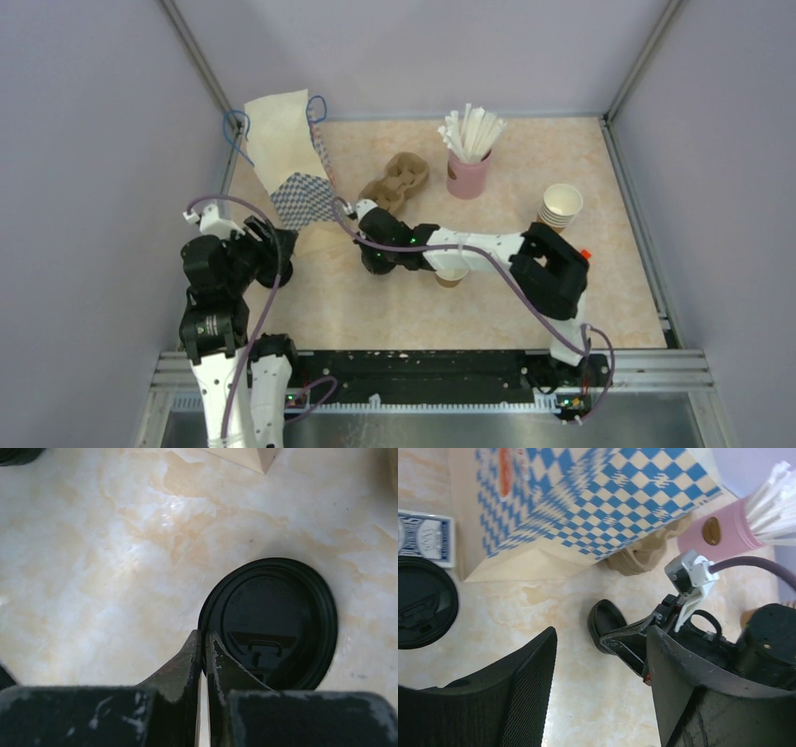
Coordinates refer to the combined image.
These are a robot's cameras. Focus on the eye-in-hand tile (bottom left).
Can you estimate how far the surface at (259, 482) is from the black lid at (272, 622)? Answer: Just about 9.6 centimetres.
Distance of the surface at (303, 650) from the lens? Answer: Estimated at 17.1 centimetres.
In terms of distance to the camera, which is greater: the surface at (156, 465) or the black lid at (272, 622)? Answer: I think the surface at (156, 465).
